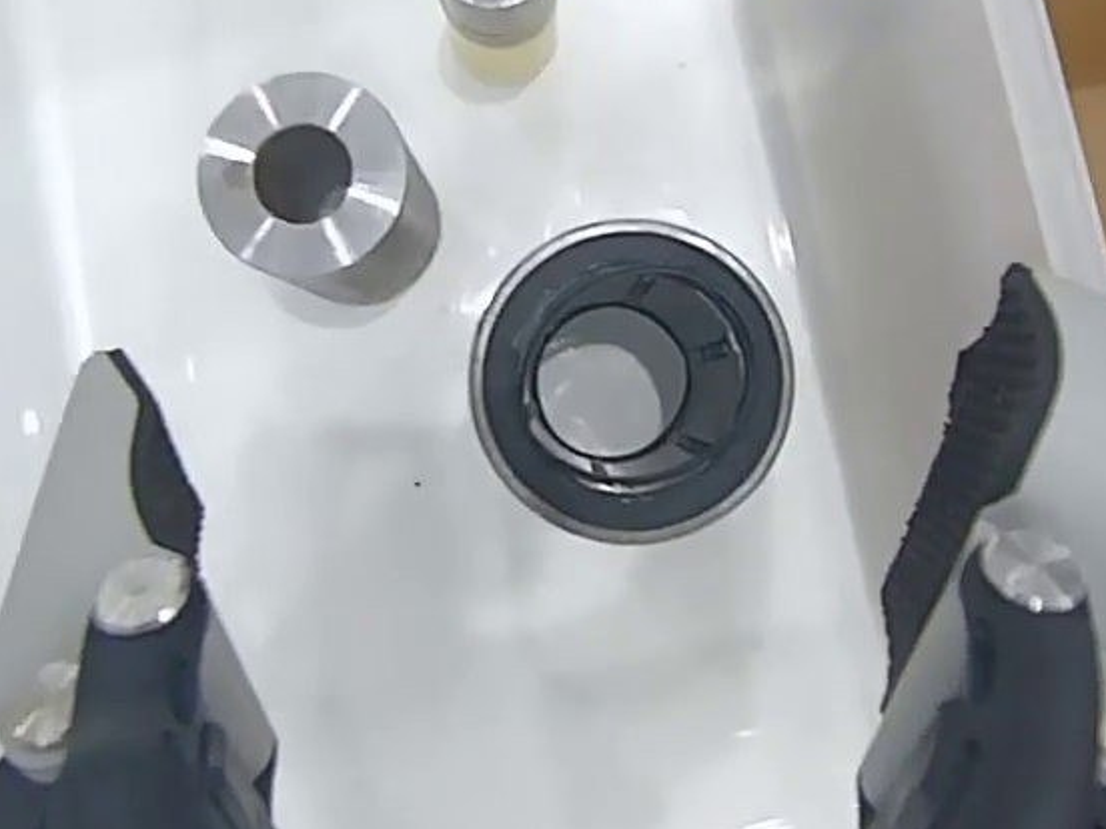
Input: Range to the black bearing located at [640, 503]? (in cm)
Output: 14.9 cm
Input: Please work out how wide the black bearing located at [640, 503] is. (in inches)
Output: 2.0 in
